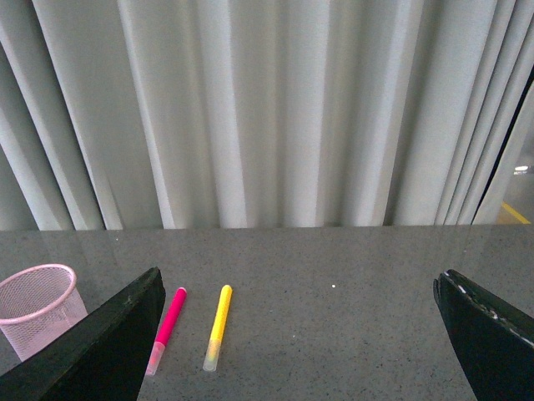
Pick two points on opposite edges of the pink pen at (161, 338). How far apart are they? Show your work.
Physical size ~ 12.9 cm
Opposite edges: (147, 374), (183, 288)
Size in the image = sqrt((183 - 147)**2 + (374 - 288)**2) = 93 px
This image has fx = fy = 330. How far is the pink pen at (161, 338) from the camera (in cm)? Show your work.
Distance = focal length * physical size / size in the image = 330 * 12.9 / 93 = 45.8 cm
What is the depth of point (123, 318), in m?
0.08
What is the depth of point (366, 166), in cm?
60.4
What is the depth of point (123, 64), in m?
0.55
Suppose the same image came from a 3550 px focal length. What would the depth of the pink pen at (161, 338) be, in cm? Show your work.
Distance = focal length * physical size / size in the image = 3550 * 12.9 / 93 = 492.4 cm
